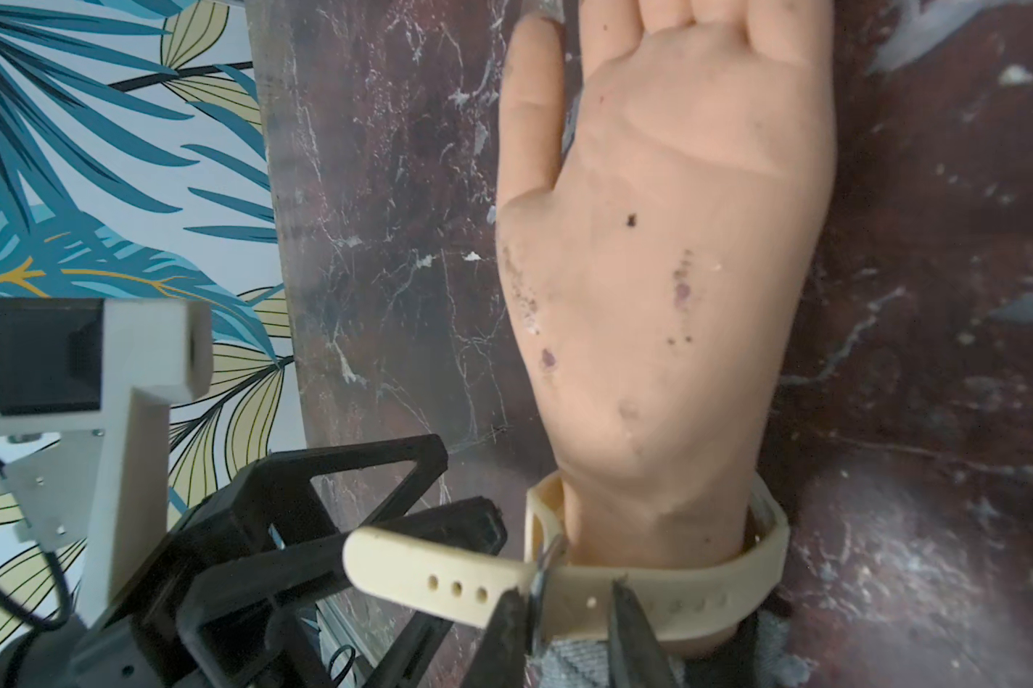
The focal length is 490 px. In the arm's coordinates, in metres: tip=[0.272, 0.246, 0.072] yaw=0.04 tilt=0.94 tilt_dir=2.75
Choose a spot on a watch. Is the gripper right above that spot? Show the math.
Watch: pixel (706, 600)
Spot straight below the gripper: (566, 614)
Offset right in the image ≈ 0.015 m
Offset up in the image ≈ 0.000 m
Image right, in the arm's axes = (cos(yaw), sin(yaw)) = (cos(0.04), sin(0.04)) = (0.999, 0.040)
Image up, in the arm's axes = (-sin(yaw), cos(yaw)) = (-0.040, 0.999)
Move = offset right × image right + offset up × image up = 0.015 × (0.999, 0.040) + 0.000 × (-0.040, 0.999) = (0.015, 0.001) m
Goal = tip + move = (0.272, 0.246) + (0.015, 0.001) = (0.287, 0.247) m
Distance to move = √(0.015² + 0.001²) = 0.015 m
Lined up (within 0.02 m)? 0.015 < 0.02, so yes
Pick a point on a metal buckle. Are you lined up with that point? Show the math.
Metal buckle: pixel (541, 570)
Spot straight below the gripper: (566, 614)
Offset right in the image ≈ -0.005 m
Offset up in the image ≈ 0.007 m
Image right, in the arm's axes = (cos(yaw), sin(yaw)) = (cos(0.04), sin(0.04)) = (0.999, 0.040)
Image up, in the arm's axes = (-sin(yaw), cos(yaw)) = (-0.040, 0.999)
Move = offset right × image right + offset up × image up = -0.005 × (0.999, 0.040) + 0.007 × (-0.040, 0.999) = (-0.005, 0.007) m
Goal = tip + move = (0.272, 0.246) + (-0.005, 0.007) = (0.267, 0.253) m
Distance to move = √((-0.005)² + 0.007²) = 0.009 m
Lined up (within 0.02 m)? 0.009 < 0.02, so yes
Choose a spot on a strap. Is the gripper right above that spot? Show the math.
Strap: pixel (422, 573)
Spot straight below the gripper: (566, 614)
Offset right in the image ≈ -0.022 m
Offset up in the image ≈ 0.005 m
Image right, in the arm's axes = (cos(yaw), sin(yaw)) = (cos(0.04), sin(0.04)) = (0.999, 0.040)
Image up, in the arm's axes = (-sin(yaw), cos(yaw)) = (-0.040, 0.999)
Move = offset right × image right + offset up × image up = -0.022 × (0.999, 0.040) + 0.005 × (-0.040, 0.999) = (-0.022, 0.004) m
Goal = tip + move = (0.272, 0.246) + (-0.022, 0.004) = (0.250, 0.250) m
Distance to move = √((-0.022)² + 0.004²) = 0.022 m
Lined up (within 0.02 m)? 0.022 ≥ 0.02, so no
